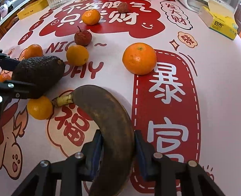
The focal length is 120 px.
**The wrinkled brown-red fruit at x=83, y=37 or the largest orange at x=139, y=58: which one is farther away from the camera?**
the wrinkled brown-red fruit

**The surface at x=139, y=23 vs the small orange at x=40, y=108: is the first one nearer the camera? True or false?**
false

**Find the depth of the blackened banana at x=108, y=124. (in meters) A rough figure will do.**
around 0.10 meters

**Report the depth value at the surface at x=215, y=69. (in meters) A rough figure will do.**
around 0.18 meters

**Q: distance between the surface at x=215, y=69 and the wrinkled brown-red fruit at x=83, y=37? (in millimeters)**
around 258 millimeters

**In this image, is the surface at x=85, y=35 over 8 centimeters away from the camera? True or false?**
true

